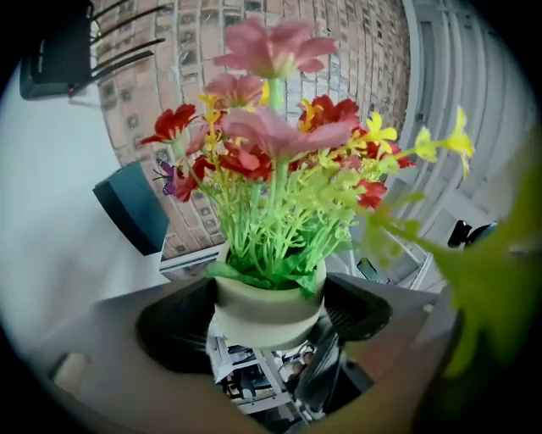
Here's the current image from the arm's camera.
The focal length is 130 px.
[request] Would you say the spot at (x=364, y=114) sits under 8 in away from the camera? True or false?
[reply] false
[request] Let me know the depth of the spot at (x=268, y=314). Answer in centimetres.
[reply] 5.4 cm
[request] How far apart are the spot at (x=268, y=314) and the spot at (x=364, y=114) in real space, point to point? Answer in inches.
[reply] 32.0 in
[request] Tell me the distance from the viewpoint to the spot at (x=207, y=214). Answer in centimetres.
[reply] 46.9 cm
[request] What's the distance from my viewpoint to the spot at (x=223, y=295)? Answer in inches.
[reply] 2.4 in
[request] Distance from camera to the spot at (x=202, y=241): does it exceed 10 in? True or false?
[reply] true
